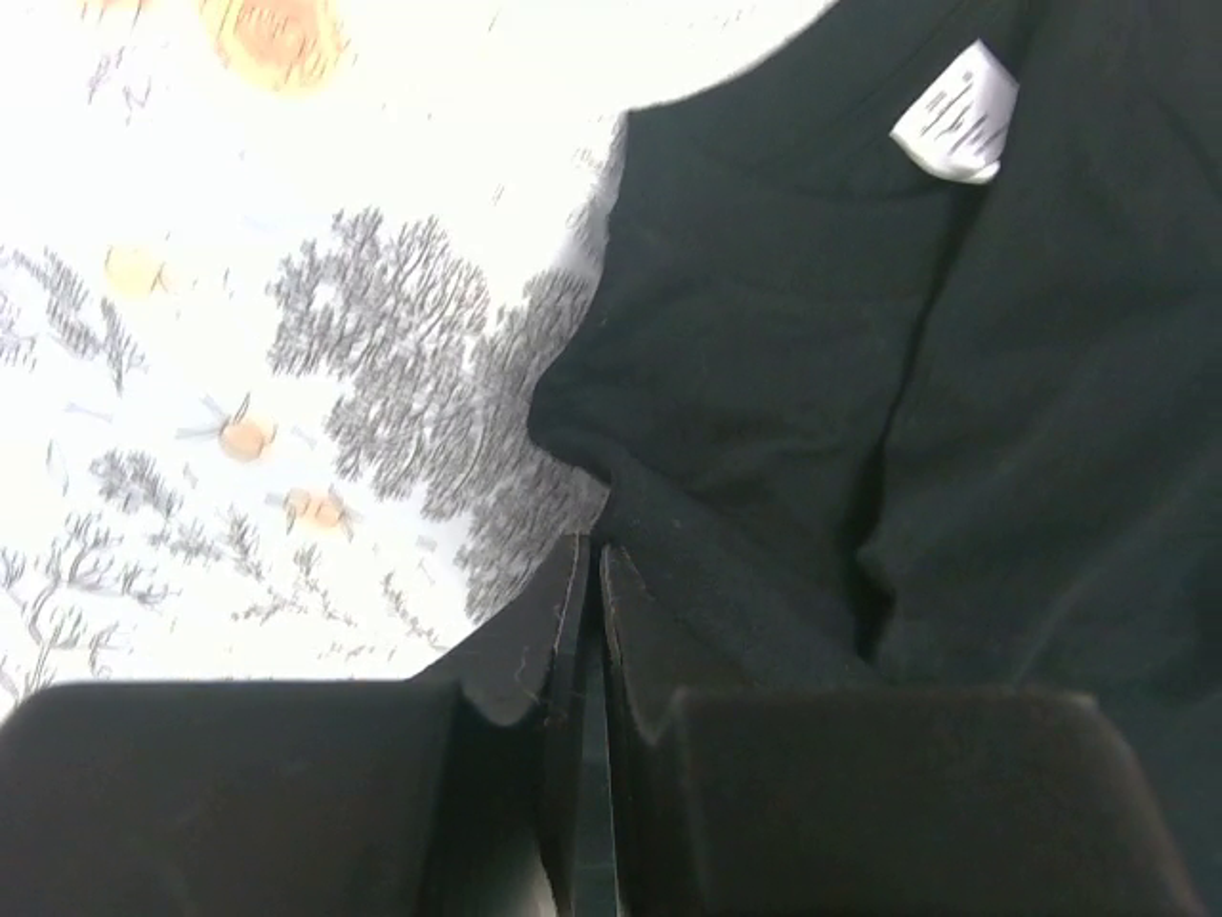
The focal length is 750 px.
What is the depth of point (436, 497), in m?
0.214
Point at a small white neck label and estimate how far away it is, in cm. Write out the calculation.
Location: (955, 111)
Edge pixels: (931, 86), (1002, 153)
Apparent span = √((1002 − 931)² + (153 − 86)²) = 98 px
True span ≈ 2.6 cm
Distance = focal length × true span / apparent span = 750 × 2.6 / 98 = 19.9 cm
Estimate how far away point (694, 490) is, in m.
0.220
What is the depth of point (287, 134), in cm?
17.5
